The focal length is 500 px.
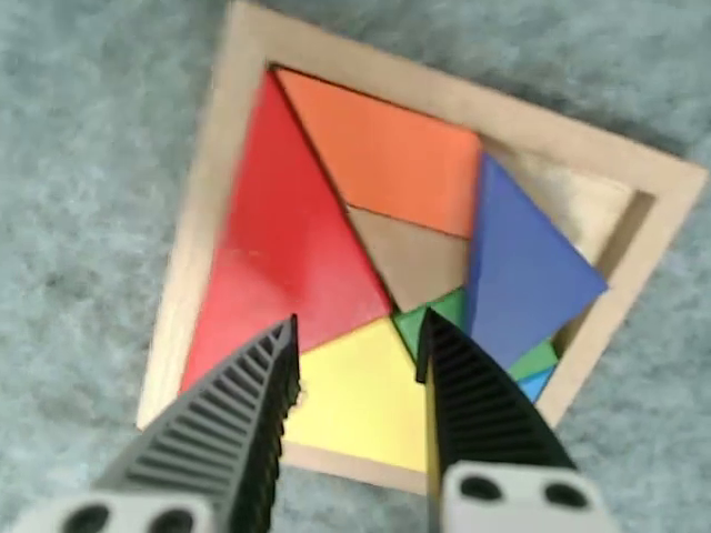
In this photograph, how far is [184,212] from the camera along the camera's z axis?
12.4cm

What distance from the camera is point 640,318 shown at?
0.151m

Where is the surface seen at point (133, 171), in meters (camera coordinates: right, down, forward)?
(-0.056, -0.025, 0.129)

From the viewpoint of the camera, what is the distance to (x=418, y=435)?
6.00 inches

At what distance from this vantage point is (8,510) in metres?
0.173

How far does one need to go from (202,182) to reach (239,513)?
76mm

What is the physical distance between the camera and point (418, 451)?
0.509 feet

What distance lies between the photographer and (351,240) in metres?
0.128

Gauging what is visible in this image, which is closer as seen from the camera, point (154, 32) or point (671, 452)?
point (154, 32)

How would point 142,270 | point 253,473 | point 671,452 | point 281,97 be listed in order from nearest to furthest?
point 253,473
point 281,97
point 142,270
point 671,452

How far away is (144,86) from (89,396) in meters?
0.095

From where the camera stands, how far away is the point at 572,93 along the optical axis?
0.408 ft

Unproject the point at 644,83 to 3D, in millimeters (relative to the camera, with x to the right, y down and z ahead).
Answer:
(72, -46, 124)

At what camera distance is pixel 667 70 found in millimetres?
123

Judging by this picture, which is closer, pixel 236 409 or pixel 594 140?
pixel 236 409

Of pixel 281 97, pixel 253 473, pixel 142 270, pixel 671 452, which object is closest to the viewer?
pixel 253 473

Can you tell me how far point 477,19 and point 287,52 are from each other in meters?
0.045

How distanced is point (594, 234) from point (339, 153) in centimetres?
7.4

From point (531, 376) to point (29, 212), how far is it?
0.475 feet

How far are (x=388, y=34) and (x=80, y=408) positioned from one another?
0.462 feet

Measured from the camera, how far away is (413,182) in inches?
4.83

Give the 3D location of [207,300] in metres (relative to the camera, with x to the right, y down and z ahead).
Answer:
(-0.039, 0.008, 0.133)

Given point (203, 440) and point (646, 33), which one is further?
point (646, 33)
